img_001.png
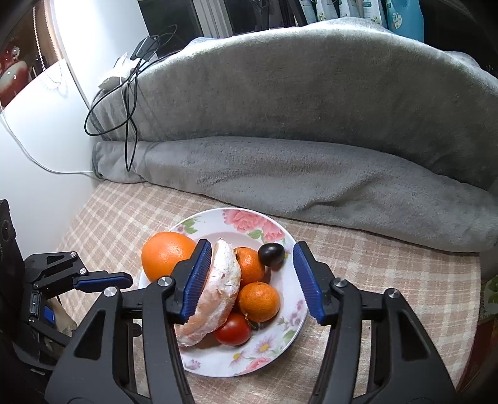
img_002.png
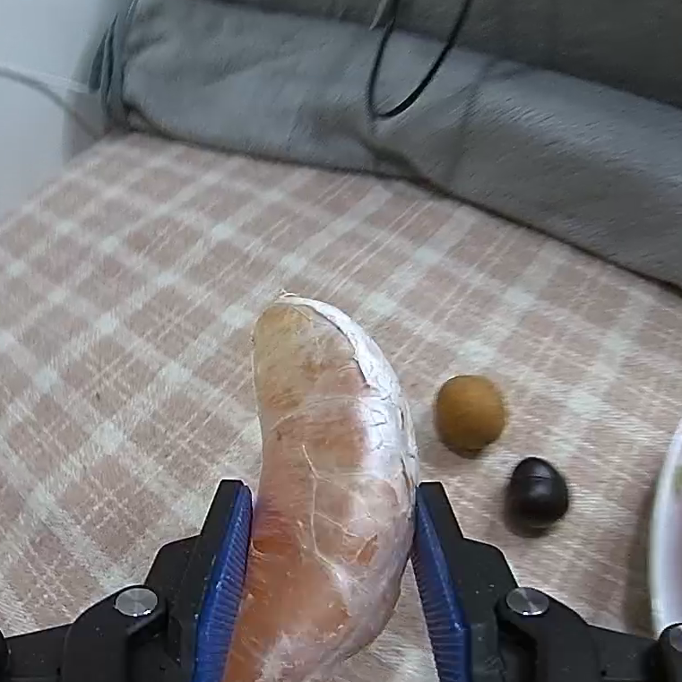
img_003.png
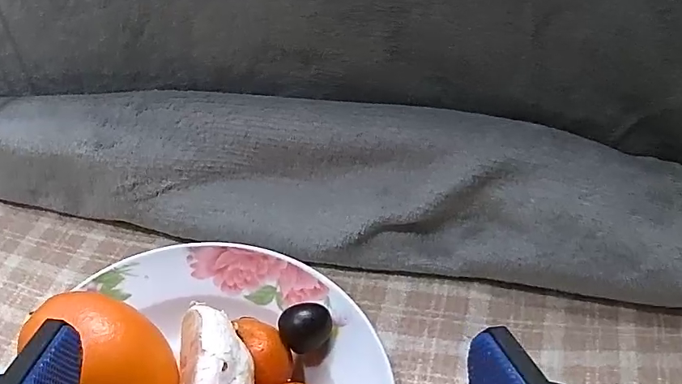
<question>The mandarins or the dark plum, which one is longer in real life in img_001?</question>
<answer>mandarins</answer>
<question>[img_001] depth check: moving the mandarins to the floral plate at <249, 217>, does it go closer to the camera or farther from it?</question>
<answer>farther</answer>
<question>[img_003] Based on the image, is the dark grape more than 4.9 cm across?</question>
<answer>No</answer>
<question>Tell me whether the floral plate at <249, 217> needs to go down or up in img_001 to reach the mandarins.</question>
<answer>down</answer>
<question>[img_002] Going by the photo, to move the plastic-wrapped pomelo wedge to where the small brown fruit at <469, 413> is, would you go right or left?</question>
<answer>right</answer>
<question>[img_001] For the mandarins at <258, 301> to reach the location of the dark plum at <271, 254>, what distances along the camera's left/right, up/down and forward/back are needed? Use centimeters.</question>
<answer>1.3 right; 3.1 up; 2.9 forward</answer>
